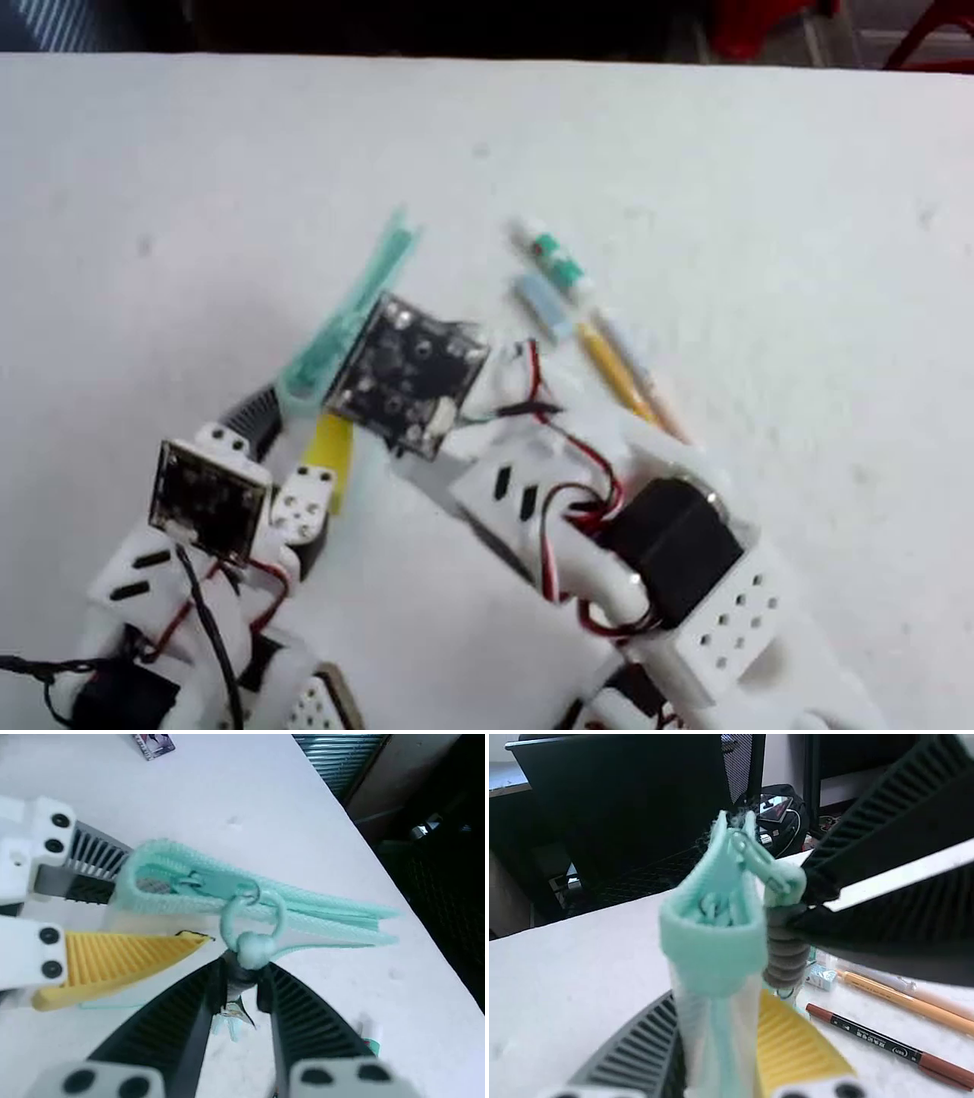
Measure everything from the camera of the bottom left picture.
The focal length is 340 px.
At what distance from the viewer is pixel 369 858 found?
537 millimetres

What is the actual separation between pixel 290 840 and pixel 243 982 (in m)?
0.385

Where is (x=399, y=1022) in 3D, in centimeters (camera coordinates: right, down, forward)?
(17.9, 12.8, 41.3)

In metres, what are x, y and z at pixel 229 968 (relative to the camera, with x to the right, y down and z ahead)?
(-0.008, 0.021, 0.134)

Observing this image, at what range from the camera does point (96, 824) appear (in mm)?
378

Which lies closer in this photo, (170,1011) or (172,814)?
(170,1011)

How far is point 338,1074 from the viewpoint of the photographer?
0.076 m

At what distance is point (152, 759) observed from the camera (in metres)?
0.454

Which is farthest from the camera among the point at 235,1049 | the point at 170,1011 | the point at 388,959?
the point at 388,959

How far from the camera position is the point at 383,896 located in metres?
0.505

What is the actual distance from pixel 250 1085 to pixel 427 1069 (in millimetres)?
223

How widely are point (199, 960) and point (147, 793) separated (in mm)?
223

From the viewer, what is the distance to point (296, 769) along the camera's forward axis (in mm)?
568

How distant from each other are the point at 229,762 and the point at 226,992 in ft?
1.510

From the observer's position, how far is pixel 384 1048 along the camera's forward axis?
0.388m

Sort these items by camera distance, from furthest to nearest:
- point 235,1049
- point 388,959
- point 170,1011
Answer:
point 388,959 → point 235,1049 → point 170,1011

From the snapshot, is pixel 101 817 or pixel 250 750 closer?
pixel 101 817

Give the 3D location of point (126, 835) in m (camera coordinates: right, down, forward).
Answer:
(-0.139, -0.091, 0.386)

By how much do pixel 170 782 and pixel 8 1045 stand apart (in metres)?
0.343

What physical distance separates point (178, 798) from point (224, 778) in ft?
0.286

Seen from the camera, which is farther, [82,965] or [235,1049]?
[235,1049]

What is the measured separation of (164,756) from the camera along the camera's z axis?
1.529ft

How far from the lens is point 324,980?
0.399 meters
